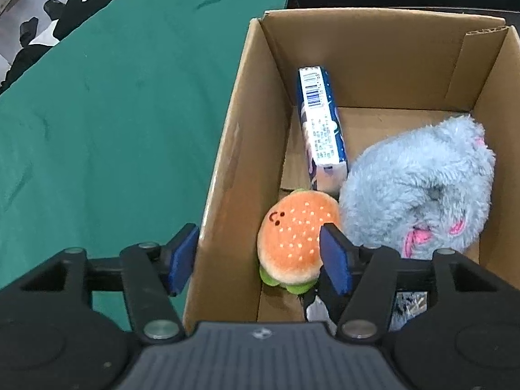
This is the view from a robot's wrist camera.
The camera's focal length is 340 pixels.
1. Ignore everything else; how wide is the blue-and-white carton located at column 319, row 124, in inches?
0.8 inches
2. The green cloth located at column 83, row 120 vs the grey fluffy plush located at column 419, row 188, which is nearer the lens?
the grey fluffy plush
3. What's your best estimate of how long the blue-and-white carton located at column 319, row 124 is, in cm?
7.7 centimetres
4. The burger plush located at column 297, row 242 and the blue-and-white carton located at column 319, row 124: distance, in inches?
2.5 inches
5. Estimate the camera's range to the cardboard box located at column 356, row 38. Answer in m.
0.176 metres
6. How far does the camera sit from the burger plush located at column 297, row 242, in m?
0.170 metres
